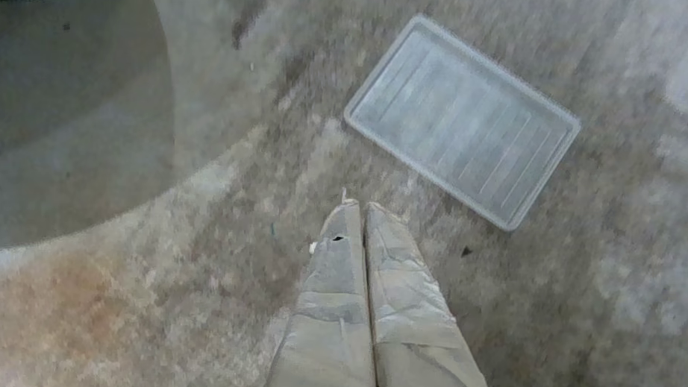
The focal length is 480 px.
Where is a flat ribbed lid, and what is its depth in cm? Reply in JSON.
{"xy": [465, 121], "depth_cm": 64.1}
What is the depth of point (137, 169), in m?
0.625
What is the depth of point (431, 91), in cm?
64.5
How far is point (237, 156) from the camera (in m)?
0.630
